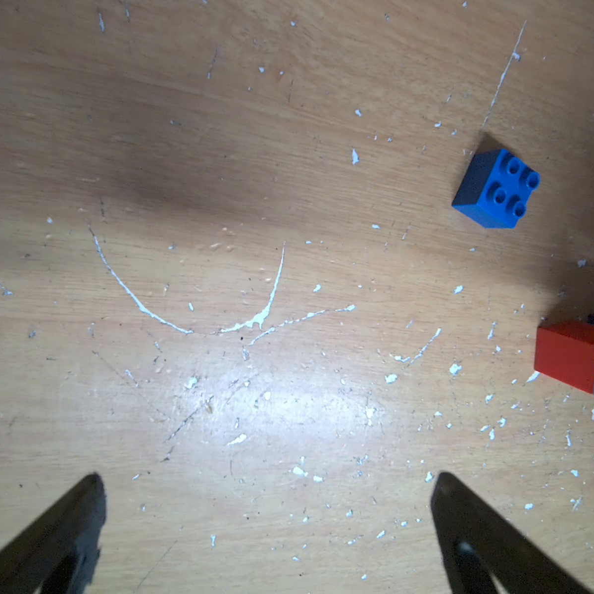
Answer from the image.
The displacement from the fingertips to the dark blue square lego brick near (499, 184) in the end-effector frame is 0.138 m to the right, 0.057 m up and 0.134 m forward.
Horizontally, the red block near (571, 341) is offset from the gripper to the right.
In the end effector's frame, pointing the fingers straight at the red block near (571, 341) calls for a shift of 0.217 m to the right and 0.040 m down.
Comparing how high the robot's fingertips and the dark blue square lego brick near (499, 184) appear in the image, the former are lower.
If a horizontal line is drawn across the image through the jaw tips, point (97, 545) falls below it.
